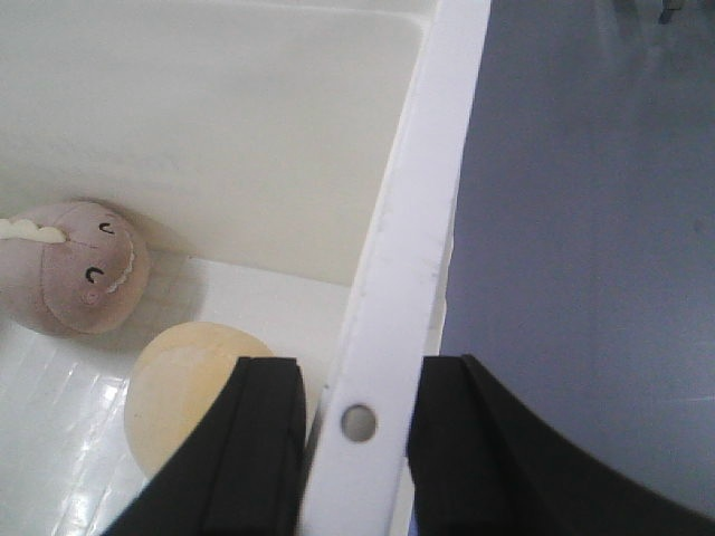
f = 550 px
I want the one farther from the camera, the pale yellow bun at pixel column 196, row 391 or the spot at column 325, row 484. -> The pale yellow bun at pixel column 196, row 391
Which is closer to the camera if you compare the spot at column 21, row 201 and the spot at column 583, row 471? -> The spot at column 583, row 471
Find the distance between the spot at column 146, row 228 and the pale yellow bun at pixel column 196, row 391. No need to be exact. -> About 5 in
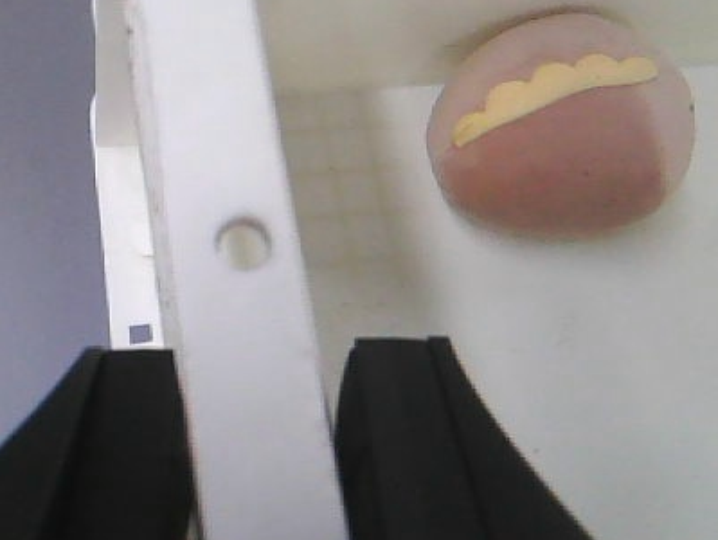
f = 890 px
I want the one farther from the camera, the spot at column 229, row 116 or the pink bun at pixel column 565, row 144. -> The pink bun at pixel column 565, row 144
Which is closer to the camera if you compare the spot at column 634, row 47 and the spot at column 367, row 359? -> The spot at column 367, row 359
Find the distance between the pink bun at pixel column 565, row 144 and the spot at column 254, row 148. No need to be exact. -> About 9 in
